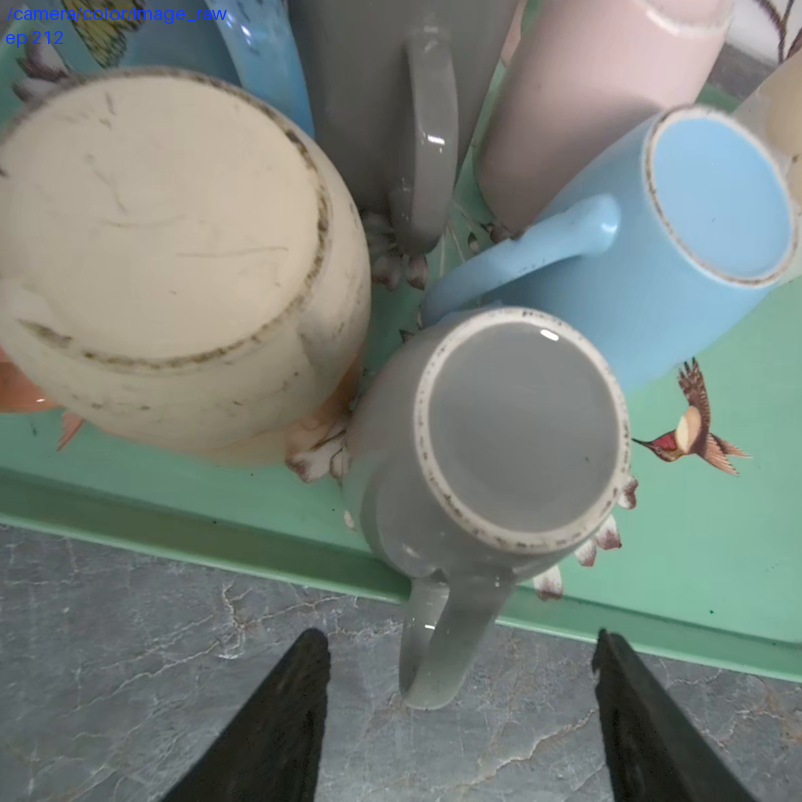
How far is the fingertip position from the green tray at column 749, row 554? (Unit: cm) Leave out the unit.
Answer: 20.4
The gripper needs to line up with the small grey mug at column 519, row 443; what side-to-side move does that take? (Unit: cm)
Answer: 1.3 to the right
